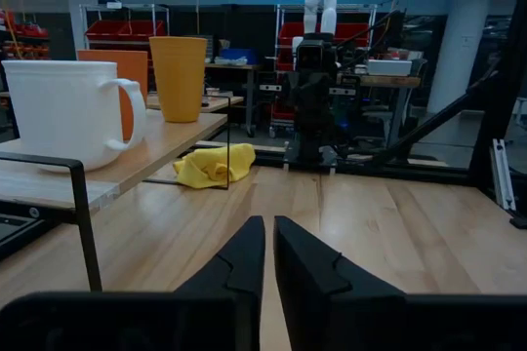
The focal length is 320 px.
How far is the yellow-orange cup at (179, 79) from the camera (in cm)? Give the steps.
Real size ≈ 7.1 cm
Endpoints: (155, 78), (202, 80)
Size in pixels = √((202 - 155)² + (80 - 78)²) = 47 px
Distance from the camera = focal length · real size / size in pixels = 320 · 7.1 / 47 = 48.3 cm
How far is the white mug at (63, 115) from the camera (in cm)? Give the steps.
Real size ≈ 10.4 cm
Endpoints: (16, 115), (144, 115)
Size in pixels = 144 - 16 = 128 px
Distance from the camera = focal length · real size / size in pixels = 320 · 10.4 / 128 = 26.0 cm
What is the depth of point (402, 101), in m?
2.19
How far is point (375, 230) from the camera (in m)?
0.50
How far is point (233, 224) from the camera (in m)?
0.50
